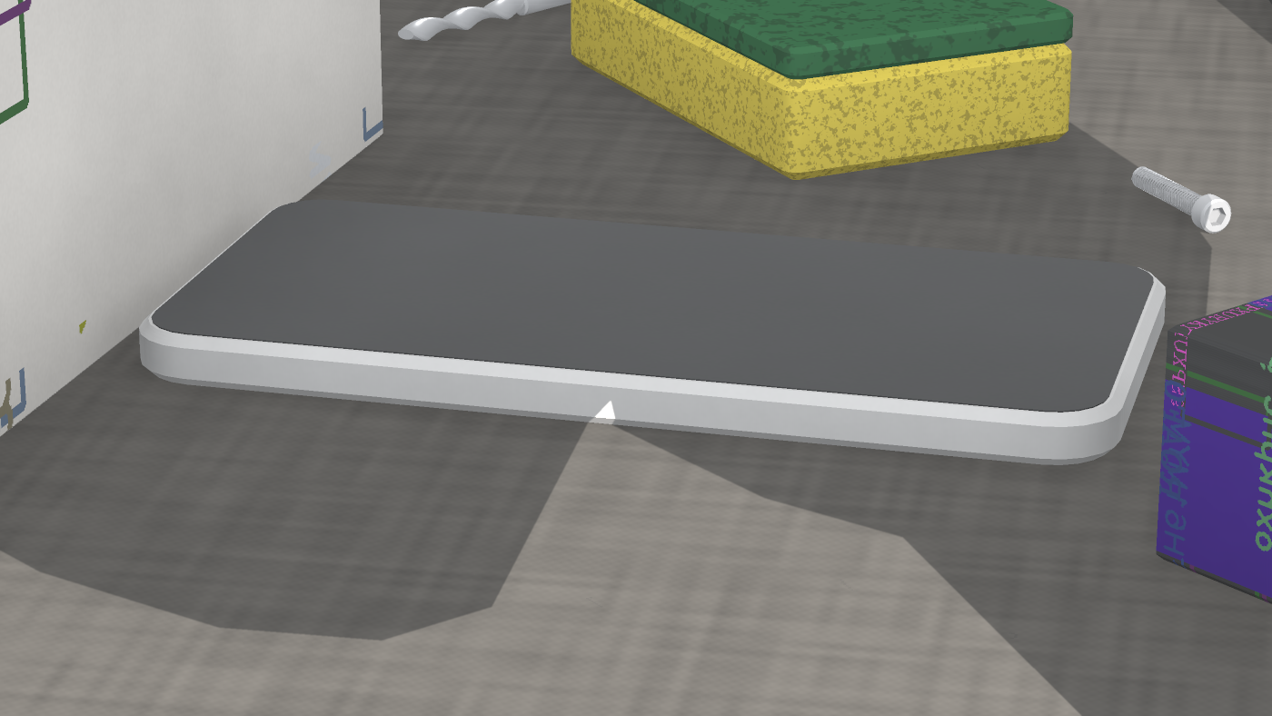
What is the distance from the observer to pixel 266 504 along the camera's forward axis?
0.512 meters

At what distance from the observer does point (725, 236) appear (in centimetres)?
60.0

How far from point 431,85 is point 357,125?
50 millimetres

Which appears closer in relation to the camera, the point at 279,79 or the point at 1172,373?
the point at 1172,373

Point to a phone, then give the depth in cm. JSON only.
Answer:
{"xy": [670, 330], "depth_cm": 55.7}

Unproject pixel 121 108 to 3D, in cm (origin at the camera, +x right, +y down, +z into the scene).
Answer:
(-8.0, -3.9, 56.6)

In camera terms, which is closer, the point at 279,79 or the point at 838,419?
the point at 838,419

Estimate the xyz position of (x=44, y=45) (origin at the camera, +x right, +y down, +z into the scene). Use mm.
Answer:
(-87, -46, 537)

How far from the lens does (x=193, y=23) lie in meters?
0.590

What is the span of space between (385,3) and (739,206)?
0.160 meters

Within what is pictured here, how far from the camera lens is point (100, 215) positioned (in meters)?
0.562

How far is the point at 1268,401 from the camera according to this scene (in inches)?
18.54

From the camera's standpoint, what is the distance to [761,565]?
0.492 meters

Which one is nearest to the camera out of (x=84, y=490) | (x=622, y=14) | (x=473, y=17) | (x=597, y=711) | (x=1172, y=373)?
(x=597, y=711)

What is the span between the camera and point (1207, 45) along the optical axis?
74.4 centimetres

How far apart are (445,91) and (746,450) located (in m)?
0.199

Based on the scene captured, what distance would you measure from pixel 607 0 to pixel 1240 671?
286mm

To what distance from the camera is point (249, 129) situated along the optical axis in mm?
618
